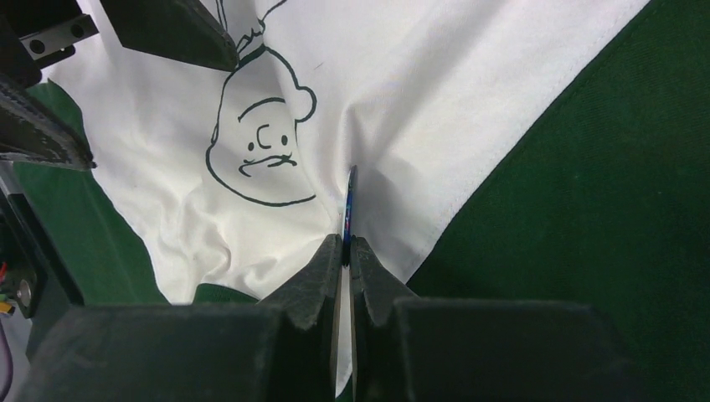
Is point (x=121, y=84) more in the foreground than point (x=547, y=214)? Write 1 for yes and 0 for no.
0
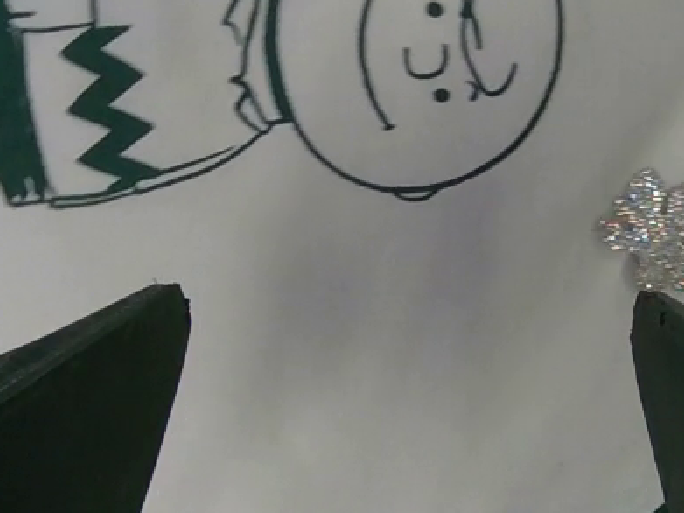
Is point (x=168, y=107) more in the foreground than point (x=2, y=496)? Write 1 for yes and 0 for no.
0
